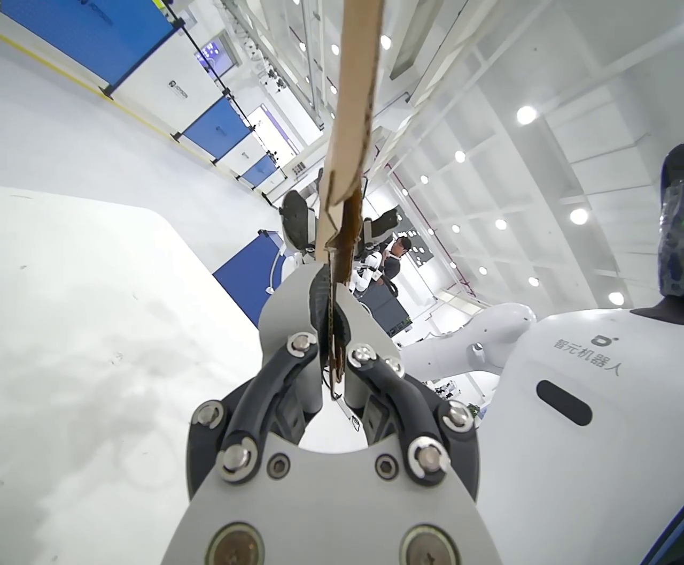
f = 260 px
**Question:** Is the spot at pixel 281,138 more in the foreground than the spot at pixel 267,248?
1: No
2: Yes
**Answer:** 1

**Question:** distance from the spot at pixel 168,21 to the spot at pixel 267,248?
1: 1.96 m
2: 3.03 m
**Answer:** 2

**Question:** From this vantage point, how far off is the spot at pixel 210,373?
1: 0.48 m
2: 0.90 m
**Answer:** 1

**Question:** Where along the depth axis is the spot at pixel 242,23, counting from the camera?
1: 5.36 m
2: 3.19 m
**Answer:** 1

